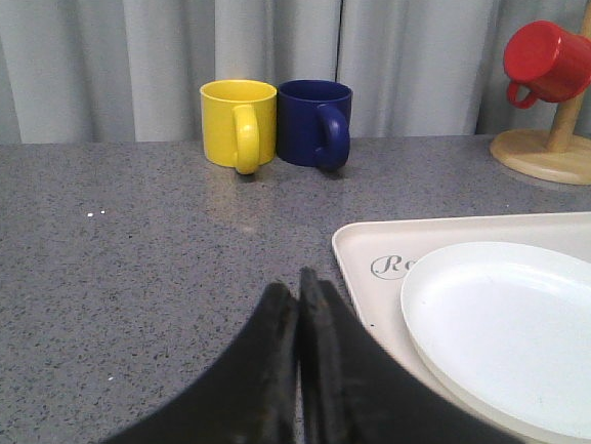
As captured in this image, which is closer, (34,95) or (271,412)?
(271,412)

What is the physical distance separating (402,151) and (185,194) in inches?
11.17

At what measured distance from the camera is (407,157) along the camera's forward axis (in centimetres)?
62.4

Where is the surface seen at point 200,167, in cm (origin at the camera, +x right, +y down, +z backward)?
(-11.0, -6.3, -58.0)

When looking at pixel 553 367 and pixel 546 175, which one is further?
pixel 546 175

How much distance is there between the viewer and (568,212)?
48.4 centimetres

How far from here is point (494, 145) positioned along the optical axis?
636 millimetres

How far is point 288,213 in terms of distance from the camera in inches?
19.43

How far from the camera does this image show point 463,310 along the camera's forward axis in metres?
0.37

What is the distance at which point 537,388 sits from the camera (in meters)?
0.31

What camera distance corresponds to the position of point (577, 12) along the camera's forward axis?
62.6 centimetres

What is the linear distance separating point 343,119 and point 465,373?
30.2 cm

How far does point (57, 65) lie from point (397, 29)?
1.354ft

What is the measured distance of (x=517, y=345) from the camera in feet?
1.13

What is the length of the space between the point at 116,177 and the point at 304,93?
246 millimetres

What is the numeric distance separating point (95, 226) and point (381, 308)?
270 millimetres

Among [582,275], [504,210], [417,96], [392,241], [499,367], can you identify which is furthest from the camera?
[417,96]

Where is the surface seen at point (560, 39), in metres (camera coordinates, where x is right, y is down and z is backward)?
(0.262, -0.180, -0.492)

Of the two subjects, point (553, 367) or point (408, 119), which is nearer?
point (553, 367)

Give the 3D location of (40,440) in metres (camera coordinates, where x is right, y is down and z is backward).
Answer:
(-0.137, 0.117, -0.277)

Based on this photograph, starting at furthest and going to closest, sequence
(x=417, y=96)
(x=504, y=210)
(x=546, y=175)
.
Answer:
(x=417, y=96) → (x=546, y=175) → (x=504, y=210)

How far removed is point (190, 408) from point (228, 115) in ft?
1.64

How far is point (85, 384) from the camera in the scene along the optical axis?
1.015 feet
